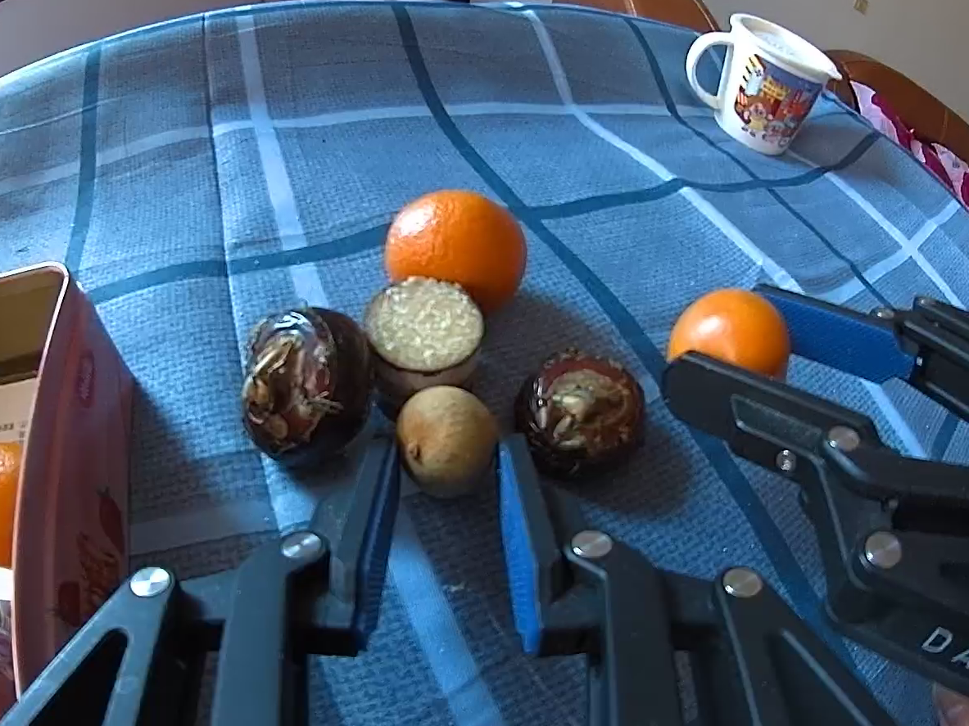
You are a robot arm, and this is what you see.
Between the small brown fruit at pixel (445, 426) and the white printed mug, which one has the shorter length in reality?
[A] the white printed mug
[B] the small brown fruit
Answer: B
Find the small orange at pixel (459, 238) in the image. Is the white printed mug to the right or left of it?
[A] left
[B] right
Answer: B
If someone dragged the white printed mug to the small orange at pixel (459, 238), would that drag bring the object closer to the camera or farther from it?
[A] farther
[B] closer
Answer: B
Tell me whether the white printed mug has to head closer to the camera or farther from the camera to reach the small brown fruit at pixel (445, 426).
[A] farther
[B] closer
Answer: B
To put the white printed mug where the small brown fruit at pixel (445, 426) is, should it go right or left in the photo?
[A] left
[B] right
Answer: A
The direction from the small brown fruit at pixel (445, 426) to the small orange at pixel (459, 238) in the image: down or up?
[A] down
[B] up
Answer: B
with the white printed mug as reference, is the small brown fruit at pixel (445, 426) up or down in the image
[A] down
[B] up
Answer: A
